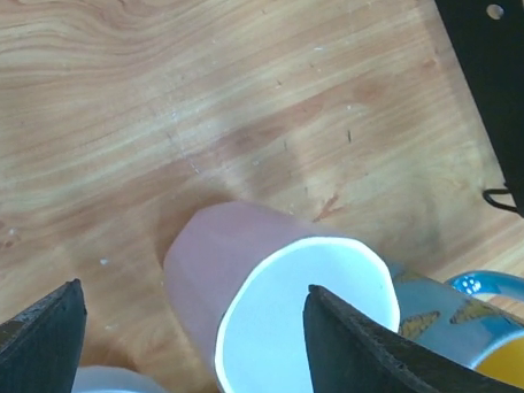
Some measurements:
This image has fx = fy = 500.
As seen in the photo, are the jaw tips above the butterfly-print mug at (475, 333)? Yes.
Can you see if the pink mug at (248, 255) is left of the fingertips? No
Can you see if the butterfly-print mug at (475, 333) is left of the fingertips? No
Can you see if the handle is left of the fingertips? No
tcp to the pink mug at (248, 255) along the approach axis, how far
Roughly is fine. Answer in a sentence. The forward distance from the fingertips along the gripper's pointing direction to the pink mug at (248, 255) is 3 centimetres.
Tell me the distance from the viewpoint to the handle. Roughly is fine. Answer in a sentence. The image puts the handle at a depth of 33 centimetres.
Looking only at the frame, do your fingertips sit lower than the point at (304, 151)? Yes.
